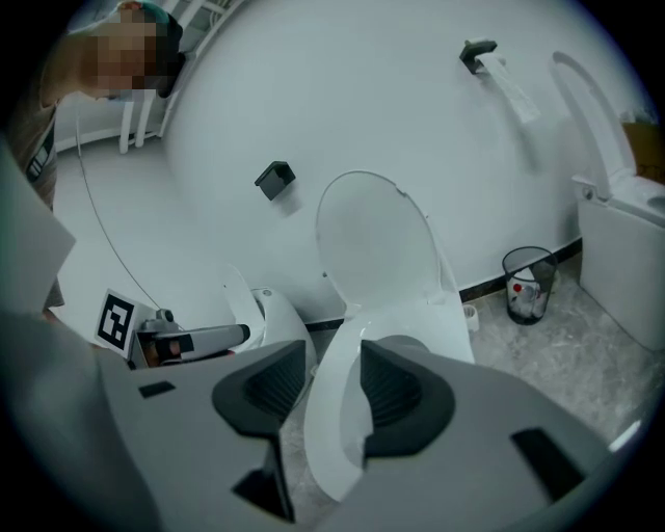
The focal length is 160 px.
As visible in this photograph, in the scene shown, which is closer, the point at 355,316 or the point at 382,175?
the point at 382,175

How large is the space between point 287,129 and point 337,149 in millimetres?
289

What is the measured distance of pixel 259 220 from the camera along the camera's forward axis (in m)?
0.933

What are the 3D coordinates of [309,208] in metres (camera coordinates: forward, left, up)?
(0.781, 0.118, 0.285)

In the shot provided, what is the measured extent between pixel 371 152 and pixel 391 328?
2.165 ft

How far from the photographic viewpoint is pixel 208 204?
1.045m

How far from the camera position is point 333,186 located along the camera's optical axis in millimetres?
450

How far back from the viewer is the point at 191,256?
113.6 cm

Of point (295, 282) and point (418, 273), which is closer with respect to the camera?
point (418, 273)

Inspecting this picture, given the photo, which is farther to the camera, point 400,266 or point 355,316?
point 355,316

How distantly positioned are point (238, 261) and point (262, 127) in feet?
3.274

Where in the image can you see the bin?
(530, 280)

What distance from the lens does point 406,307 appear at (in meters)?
0.388

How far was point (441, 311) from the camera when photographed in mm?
309

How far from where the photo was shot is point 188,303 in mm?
1004

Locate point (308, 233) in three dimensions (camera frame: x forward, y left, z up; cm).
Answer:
(85.2, 13.2, 16.7)

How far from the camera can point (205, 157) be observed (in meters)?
0.851

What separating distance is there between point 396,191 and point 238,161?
0.958 meters
